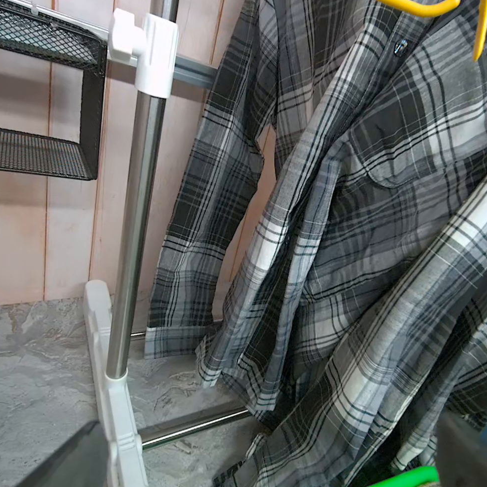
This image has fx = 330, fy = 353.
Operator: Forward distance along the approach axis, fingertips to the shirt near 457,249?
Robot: 16.4cm
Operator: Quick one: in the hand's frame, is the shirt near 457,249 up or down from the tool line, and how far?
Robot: down by 3.3cm
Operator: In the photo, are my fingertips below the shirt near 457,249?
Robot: yes
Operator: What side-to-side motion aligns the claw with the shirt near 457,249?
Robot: right by 14.3cm
